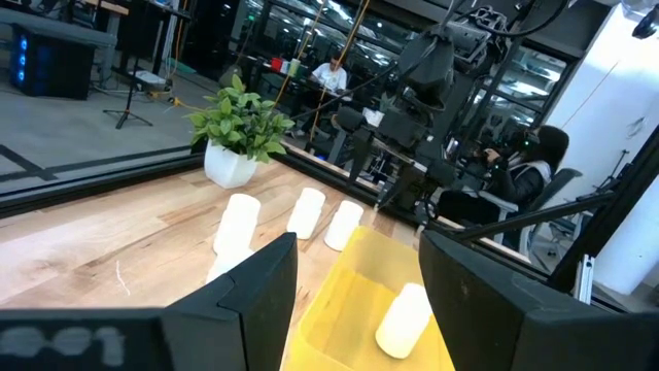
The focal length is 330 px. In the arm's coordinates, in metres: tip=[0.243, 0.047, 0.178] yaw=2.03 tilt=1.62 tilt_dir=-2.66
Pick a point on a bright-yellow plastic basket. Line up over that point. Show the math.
Bright-yellow plastic basket: at (333, 345)
Going straight down, the gripper lands: below the image
Error right in the image ≈ 0.067 m
Error up in the image ≈ 0.171 m
Image right, in the arm's axes = (cos(yaw), sin(yaw)) = (cos(2.03), sin(2.03)) = (-0.443, 0.896)
Image up, in the arm's axes = (-sin(yaw), cos(yaw)) = (-0.896, -0.443)
Move = error right · image right + error up · image up = 0.067 · (-0.443, 0.896) + 0.171 · (-0.896, -0.443) = (-0.183, -0.016) m
New position = tip + move = (0.243, 0.047) + (-0.183, -0.016) = (0.060, 0.031) m
Length of the move = √((-0.183)² + (-0.016)²) = 0.184 m
Already lined up (within 0.02 m)? 0.184 ≥ 0.02, so no
